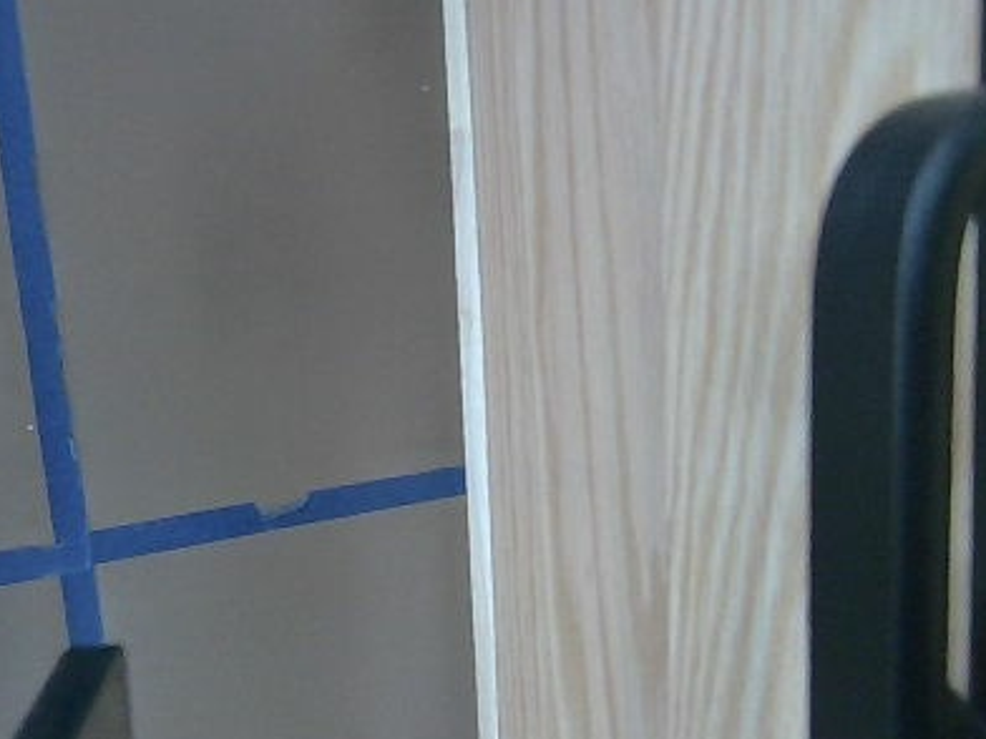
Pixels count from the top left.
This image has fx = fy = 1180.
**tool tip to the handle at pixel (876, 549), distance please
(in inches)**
2.5 inches

